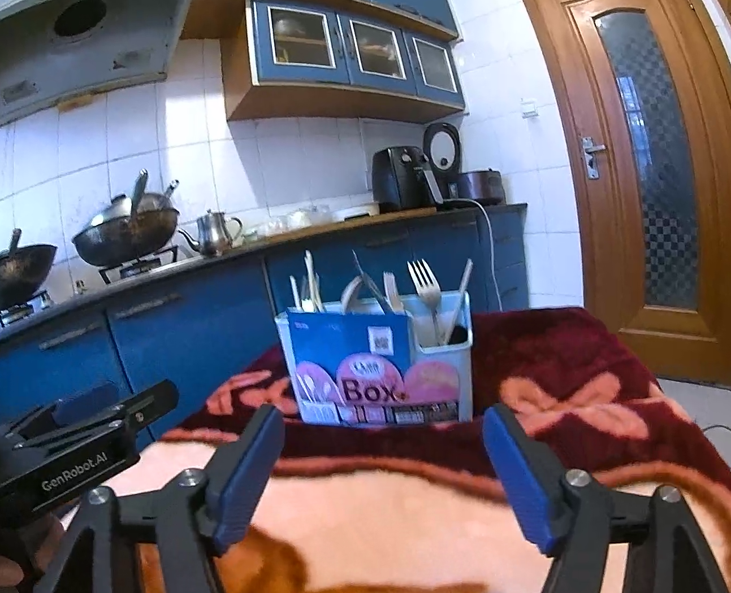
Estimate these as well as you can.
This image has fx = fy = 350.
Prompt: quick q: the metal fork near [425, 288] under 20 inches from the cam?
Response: yes

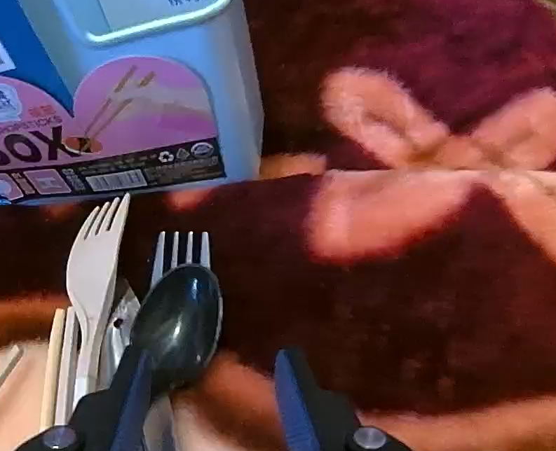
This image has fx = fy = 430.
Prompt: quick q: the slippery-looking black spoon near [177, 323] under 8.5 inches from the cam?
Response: yes

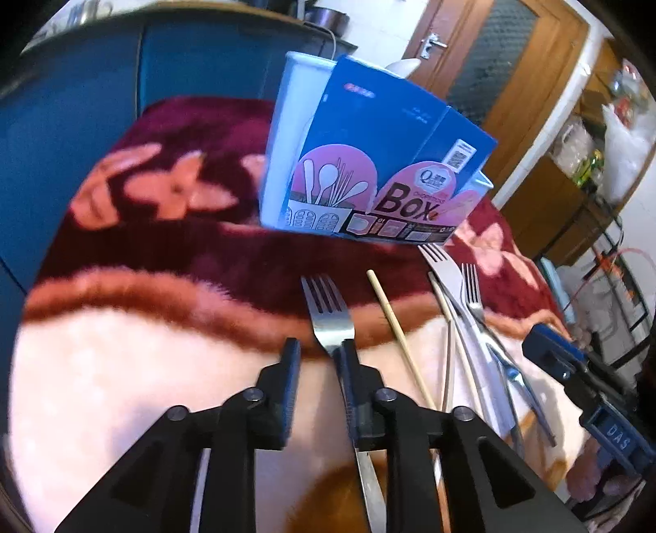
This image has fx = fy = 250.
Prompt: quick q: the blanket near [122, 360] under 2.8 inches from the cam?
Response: no

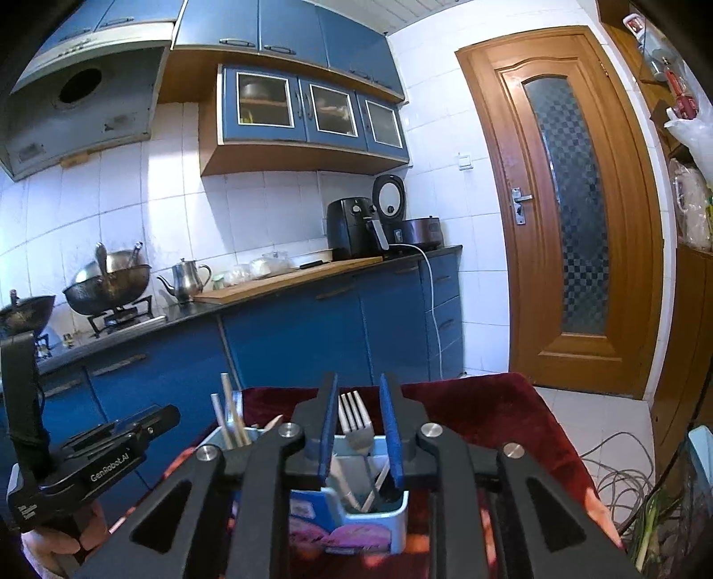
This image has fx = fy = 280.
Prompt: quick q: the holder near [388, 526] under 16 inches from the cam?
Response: yes

